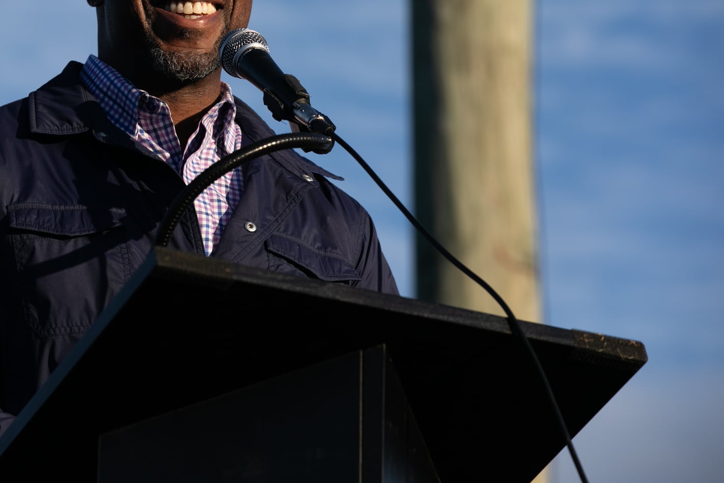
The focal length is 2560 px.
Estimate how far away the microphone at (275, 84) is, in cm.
460.9
